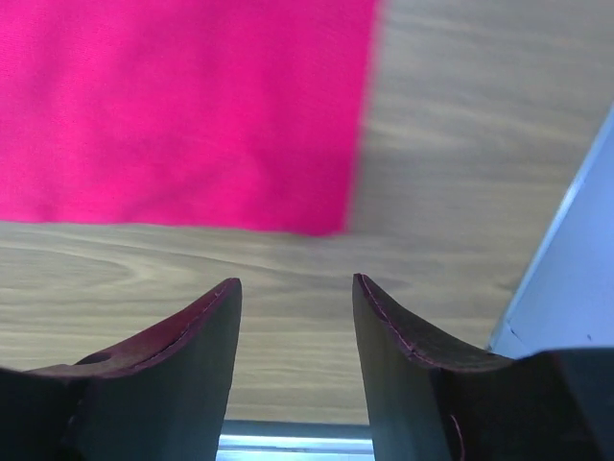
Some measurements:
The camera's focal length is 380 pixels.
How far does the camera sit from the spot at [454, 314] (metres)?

The spot at [454, 314] sits about 0.207 metres away.

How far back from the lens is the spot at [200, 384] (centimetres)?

About 9.2 centimetres.

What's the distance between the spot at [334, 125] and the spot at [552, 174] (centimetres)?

Straight line: 10.0 centimetres.

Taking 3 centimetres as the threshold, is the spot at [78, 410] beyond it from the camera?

yes

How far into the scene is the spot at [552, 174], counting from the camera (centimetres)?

Looks like 16.6 centimetres.

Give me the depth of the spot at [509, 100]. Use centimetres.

Close to 14.8 centimetres.

